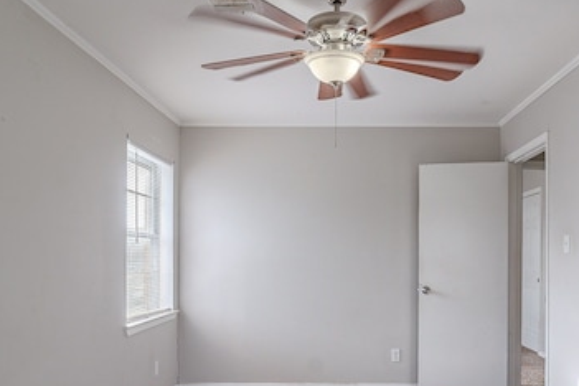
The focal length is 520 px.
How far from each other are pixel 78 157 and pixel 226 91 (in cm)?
123

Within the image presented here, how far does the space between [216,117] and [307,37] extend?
8.36 feet

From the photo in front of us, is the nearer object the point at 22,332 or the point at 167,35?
the point at 22,332

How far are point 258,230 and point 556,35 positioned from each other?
291cm

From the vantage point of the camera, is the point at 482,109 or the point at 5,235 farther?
the point at 482,109

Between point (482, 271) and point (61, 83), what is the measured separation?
3.34 meters

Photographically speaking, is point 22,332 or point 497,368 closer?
point 22,332

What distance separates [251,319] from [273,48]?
8.26ft

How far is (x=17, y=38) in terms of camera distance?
263cm

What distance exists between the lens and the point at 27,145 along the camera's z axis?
8.72ft

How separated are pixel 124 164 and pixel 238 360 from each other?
2.03m

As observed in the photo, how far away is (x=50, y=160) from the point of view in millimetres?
2848

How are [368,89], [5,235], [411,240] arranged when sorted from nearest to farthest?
[5,235], [368,89], [411,240]

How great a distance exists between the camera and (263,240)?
4.74 m

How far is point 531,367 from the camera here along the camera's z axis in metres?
5.10

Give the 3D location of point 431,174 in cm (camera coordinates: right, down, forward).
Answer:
(126, -16, 445)

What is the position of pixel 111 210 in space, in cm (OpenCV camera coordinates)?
(-113, 13, 352)

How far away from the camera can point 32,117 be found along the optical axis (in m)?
2.72

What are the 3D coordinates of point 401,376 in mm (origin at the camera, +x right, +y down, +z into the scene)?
(1020, 1672, 4447)

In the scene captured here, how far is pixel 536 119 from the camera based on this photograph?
146 inches

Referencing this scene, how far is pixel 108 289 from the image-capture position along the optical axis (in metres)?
3.41

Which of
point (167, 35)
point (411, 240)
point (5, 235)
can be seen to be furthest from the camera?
point (411, 240)

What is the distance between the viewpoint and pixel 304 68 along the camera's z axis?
341 cm
